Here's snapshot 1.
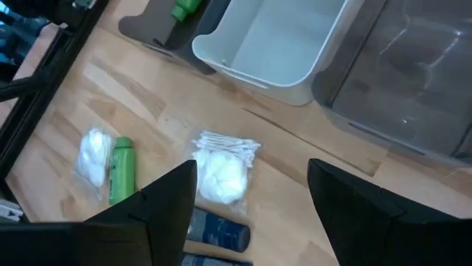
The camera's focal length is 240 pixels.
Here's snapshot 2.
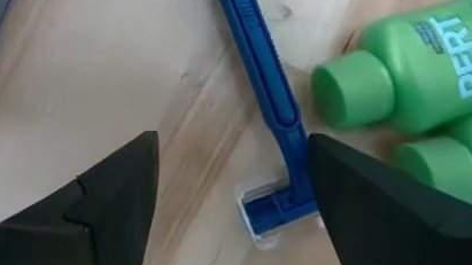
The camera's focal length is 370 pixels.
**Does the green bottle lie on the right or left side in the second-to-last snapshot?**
left

